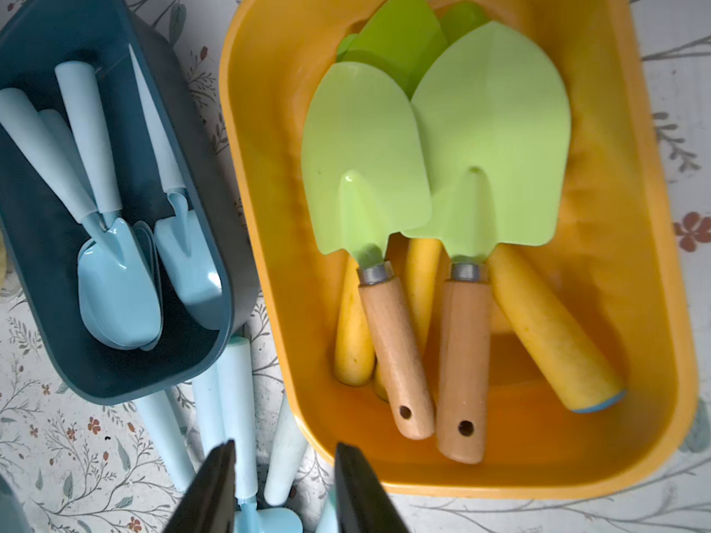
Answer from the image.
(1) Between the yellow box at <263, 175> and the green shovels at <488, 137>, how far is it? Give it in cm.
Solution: They're about 11.2 cm apart.
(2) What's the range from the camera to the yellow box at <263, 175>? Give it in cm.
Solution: It's about 19.3 cm away.
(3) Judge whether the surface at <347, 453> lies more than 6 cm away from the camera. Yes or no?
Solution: yes
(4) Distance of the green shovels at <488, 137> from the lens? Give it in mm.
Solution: It's about 184 mm away.
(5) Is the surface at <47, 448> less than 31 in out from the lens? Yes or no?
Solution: yes
